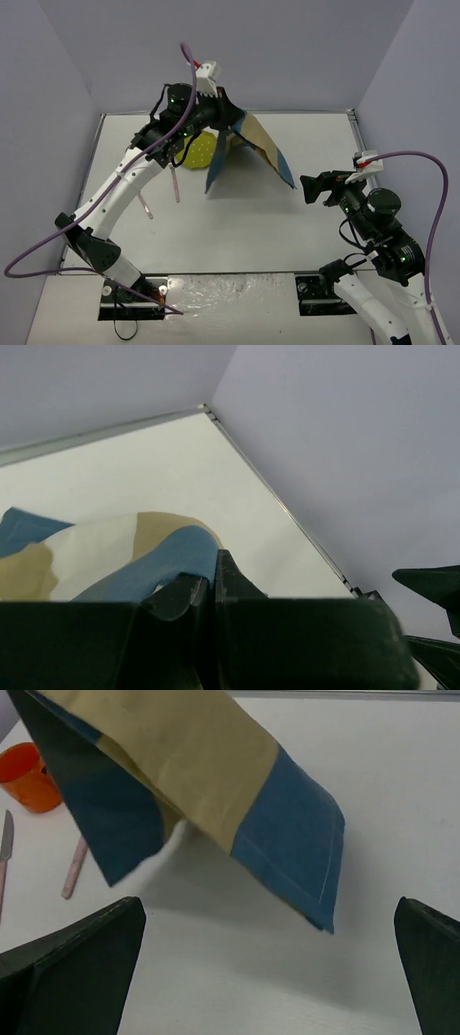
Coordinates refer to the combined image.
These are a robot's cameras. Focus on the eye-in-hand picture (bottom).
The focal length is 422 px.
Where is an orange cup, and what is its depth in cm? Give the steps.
Pixel: (25, 776)
Opposite edges: (6, 749), (38, 813)
Size in the image = sqrt((38 - 6)^2 + (813 - 749)^2) = 72 px
True size: about 11.4 cm
Depth = focal length * true size / size in the image = 422 * 11.4 / 72 = 66.8 cm
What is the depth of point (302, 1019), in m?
0.438
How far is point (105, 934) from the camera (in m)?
0.116
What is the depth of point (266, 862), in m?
0.311
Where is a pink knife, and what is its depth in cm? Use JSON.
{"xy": [0, 866], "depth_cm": 65.2}
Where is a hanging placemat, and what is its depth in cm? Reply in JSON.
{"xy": [163, 752], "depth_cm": 27.1}
